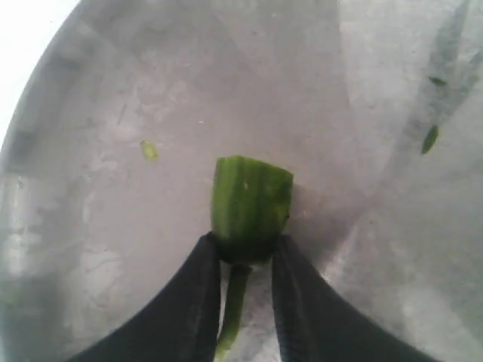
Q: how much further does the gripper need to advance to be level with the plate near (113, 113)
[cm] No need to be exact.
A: 4
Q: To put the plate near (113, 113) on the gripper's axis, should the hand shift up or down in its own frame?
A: up
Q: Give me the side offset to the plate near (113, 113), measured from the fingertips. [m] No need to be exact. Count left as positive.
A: 0.05
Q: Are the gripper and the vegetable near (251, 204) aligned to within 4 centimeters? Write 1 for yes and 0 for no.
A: 1
